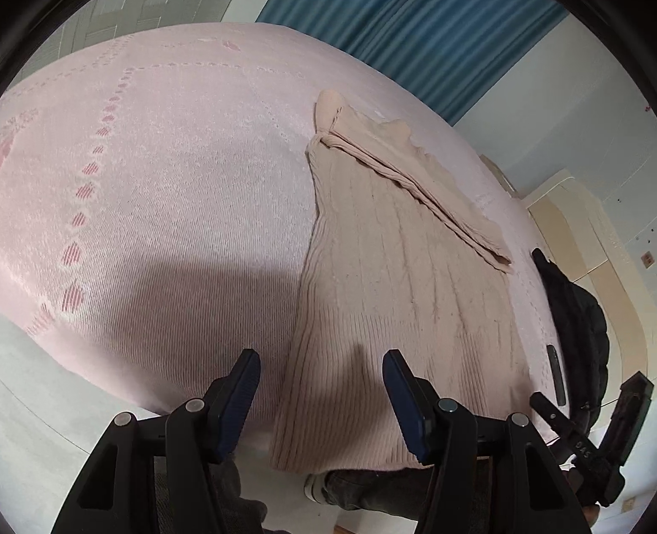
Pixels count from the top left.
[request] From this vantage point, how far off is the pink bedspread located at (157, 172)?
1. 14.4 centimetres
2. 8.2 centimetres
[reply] 1
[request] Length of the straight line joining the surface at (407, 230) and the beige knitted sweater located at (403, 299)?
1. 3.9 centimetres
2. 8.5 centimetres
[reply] 2
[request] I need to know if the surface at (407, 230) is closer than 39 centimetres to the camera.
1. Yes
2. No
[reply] 1
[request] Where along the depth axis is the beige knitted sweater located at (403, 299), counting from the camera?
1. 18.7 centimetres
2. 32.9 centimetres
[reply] 1
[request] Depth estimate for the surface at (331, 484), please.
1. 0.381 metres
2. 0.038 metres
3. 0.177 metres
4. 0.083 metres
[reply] 1
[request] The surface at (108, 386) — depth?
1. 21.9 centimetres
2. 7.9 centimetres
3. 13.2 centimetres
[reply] 2
